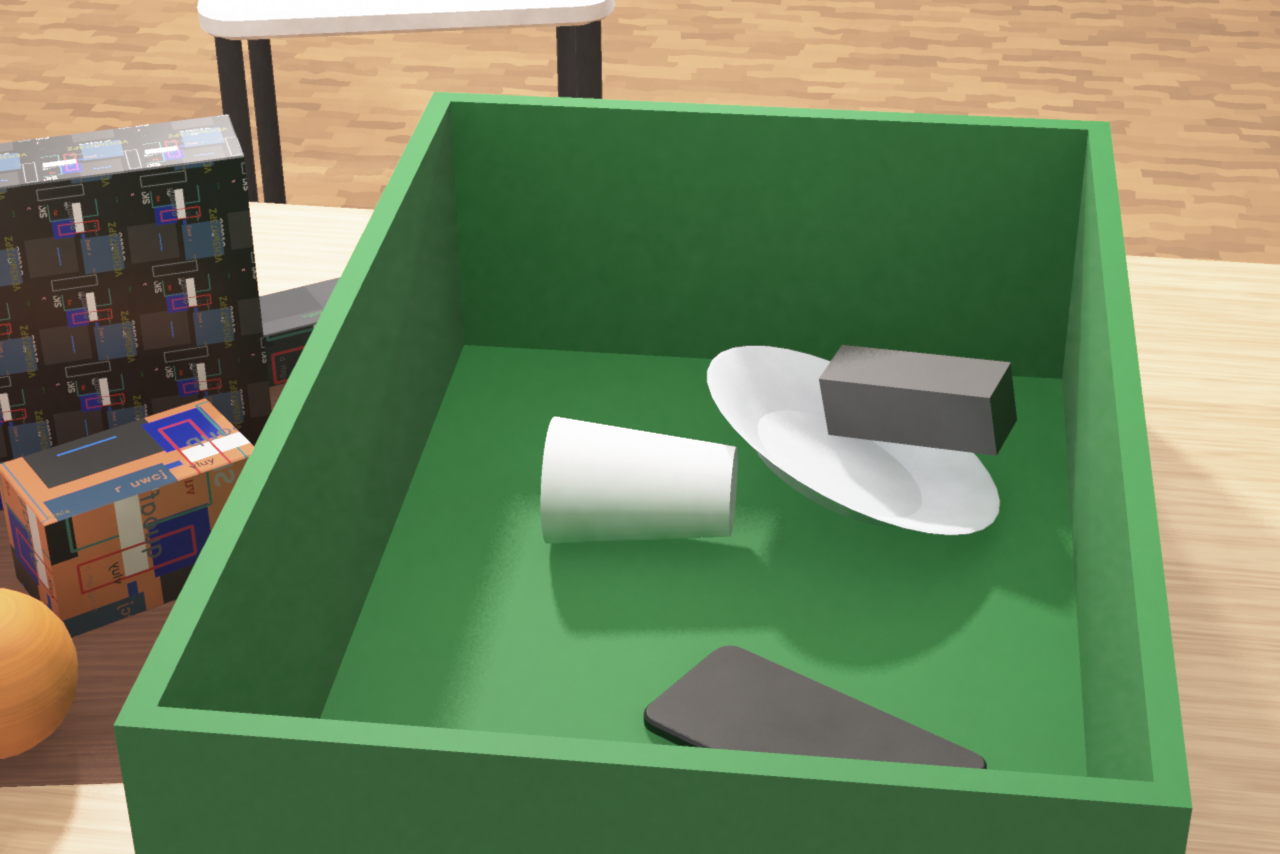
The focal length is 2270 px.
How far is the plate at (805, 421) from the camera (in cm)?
126.2
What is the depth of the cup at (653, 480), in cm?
121.1
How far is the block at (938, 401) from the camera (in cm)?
126.2
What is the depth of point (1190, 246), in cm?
289.3
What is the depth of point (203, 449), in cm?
120.3
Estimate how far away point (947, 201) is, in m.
1.34
